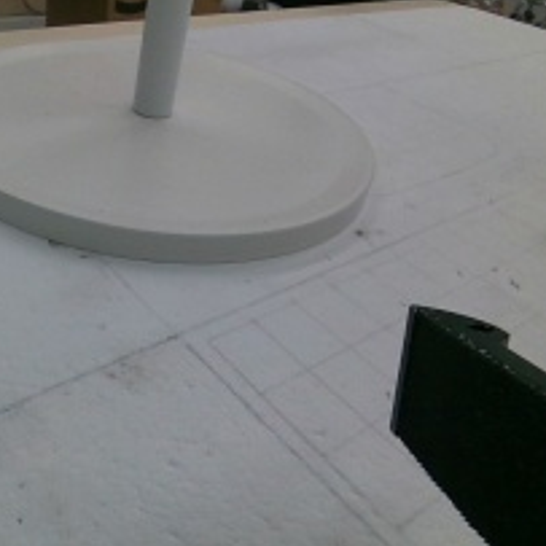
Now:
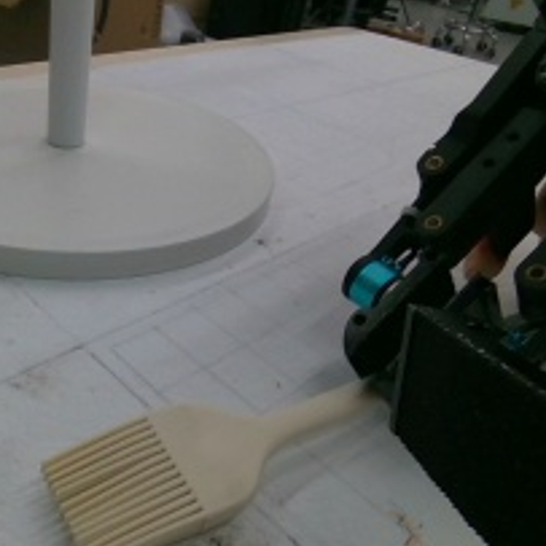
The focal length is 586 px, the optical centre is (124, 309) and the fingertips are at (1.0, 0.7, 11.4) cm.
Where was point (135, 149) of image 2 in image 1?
[225, 122]
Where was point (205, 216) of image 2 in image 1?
[304, 201]
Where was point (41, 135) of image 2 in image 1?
[127, 103]
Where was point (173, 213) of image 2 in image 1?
[269, 196]
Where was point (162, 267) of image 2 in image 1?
[258, 254]
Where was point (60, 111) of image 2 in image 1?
[150, 77]
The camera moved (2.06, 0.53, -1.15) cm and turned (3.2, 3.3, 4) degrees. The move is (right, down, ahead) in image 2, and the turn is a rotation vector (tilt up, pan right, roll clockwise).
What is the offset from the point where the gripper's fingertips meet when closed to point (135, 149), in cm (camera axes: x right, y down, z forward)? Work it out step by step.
Same point in image 1: (225, 122)
Lens distortion: small
Corrected for the turn = (225, 122) rotated by (-3.2, -3.3, -4) degrees = (177, 153)
Parallax in x = 177 − 135 = 42 px
Pixels from centre = 177 − 124 = 53 px
Depth = (focal length × move right − pixels from centre × move ahead) / parallax = (586 × 2.06 − 53 × (-1.15)) / 42 = (1207.16 − (-60.95)) / 42 = 1268.11 / 42 = 30.2 cm
Right of the camera = (x − centre x) × depth / focal length = (135 − 124) × 30.2 / 586 = 0.6 cm
Down from the camera = (y − centre y) × depth / focal length = (149 − 309) × 30.2 / 586 = -8.2 cm
Offset = (right, down, depth) − fingertips = (0.6, -8.2, 30.2) − (1.0, 0.7, 11.4) = (-0.4, -8.9, 18.8) cm
If I closed now, would that point be between the fingertips? no
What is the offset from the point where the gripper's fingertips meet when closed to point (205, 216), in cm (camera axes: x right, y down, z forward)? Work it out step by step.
Same point in image 1: (304, 201)
Lens distortion: small
Corrected for the turn = (304, 201) rotated by (-3.2, -3.3, -4) degrees = (260, 225)
Parallax in x = 260 − 205 = 55 px
Pixels from centre = 260 − 124 = 136 px
Depth = (focal length × move right − pixels from centre × move ahead) / parallax = (586 × 2.06 − 136 × (-1.15)) / 55 = (1207.16 − (-156.4)) / 55 = 1363.56 / 55 = 24.8 cm
Right of the camera = (x − centre x) × depth / focal length = (205 − 124) × 24.8 / 586 = 3.4 cm
Down from the camera = (y − centre y) × depth / focal length = (216 − 309) × 24.8 / 586 = -3.9 cm
Offset = (right, down, depth) − fingertips = (3.4, -3.9, 24.8) − (1.0, 0.7, 11.4) = (2.4, -4.6, 13.4) cm
If I closed now, would that point be between the fingertips? no
